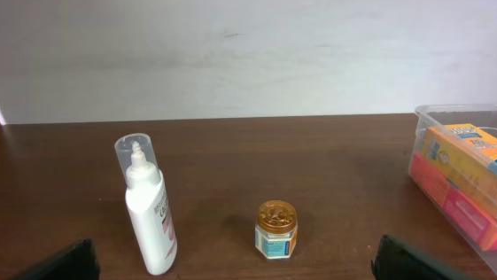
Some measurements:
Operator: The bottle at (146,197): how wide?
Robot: 33 millimeters.
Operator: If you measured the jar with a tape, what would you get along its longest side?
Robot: 60 millimeters.
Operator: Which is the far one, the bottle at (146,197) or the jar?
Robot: The jar.
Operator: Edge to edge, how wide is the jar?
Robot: 41 millimeters.
